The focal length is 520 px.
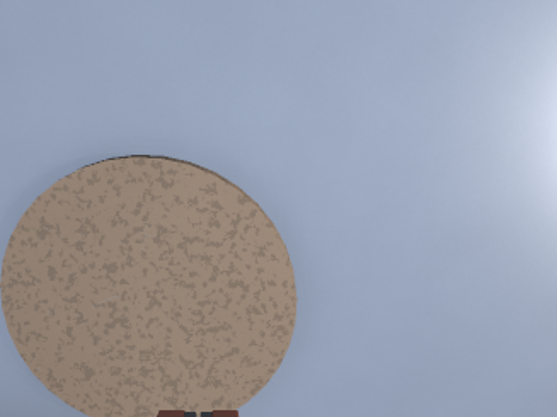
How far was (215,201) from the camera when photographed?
154 mm

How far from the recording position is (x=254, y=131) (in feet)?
0.500

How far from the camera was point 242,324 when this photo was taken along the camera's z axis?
166 mm

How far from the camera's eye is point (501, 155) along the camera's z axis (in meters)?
0.156

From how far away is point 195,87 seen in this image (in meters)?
0.148

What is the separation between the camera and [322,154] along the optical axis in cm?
15.5

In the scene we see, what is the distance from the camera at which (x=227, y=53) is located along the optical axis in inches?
5.74

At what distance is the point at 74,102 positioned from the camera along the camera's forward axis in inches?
5.85
